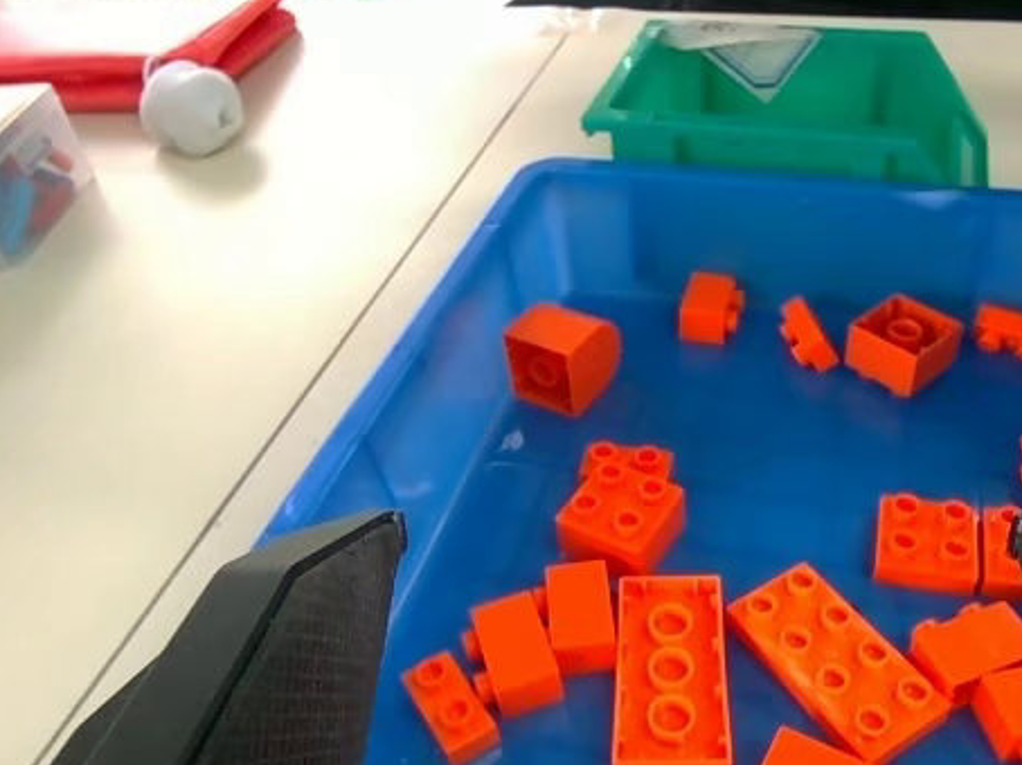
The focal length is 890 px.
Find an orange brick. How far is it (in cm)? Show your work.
Pixel: (669, 685)
Endpoints: (615, 677), (725, 677)
Size in the image = 725 − 615 = 110 px
Actual size ≈ 3.0 cm
Distance from the camera = focal length × actual size ÷ size in the image = 890 × 3.0 ÷ 110 = 24.3 cm
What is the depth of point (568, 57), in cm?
60.5
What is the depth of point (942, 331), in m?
0.321
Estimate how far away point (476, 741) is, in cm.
22.9
